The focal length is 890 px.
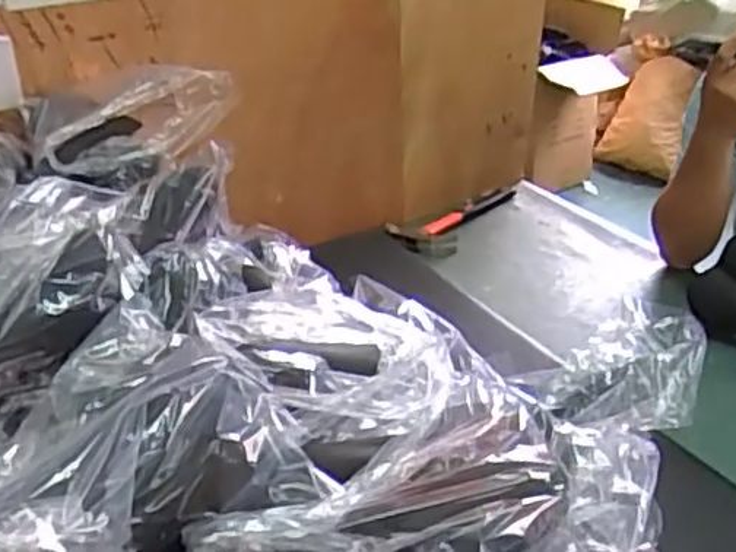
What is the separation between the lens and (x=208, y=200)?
106.5 cm

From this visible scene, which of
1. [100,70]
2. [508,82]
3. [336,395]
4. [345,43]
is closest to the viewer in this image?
[336,395]

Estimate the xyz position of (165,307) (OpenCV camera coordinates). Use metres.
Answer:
(-0.182, 0.028, 0.808)

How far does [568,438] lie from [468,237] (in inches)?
35.59

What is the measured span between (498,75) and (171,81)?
0.84 meters

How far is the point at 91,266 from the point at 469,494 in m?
0.38

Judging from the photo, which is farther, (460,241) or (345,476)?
(460,241)

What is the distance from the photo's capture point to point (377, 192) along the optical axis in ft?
5.69

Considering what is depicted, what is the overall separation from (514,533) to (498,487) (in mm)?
43

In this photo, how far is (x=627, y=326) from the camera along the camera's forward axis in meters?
1.12

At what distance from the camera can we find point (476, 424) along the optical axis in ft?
2.46

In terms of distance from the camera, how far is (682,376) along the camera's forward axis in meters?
1.05

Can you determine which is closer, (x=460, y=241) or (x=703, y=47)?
(x=703, y=47)

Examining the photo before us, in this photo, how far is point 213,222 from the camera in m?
1.08

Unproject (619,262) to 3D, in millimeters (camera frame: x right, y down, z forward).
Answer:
(477, -26, 1667)

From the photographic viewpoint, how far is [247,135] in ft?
5.16

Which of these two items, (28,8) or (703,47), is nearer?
(28,8)

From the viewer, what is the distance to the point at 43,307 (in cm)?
77.7

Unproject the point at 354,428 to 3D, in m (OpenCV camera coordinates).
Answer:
(-0.012, 0.138, 0.803)

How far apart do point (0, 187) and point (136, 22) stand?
37.5 centimetres

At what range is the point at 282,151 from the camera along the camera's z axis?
1.62 meters

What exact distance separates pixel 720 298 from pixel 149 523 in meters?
1.03

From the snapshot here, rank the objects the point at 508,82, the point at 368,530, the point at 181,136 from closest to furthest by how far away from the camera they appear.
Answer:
the point at 368,530 < the point at 181,136 < the point at 508,82
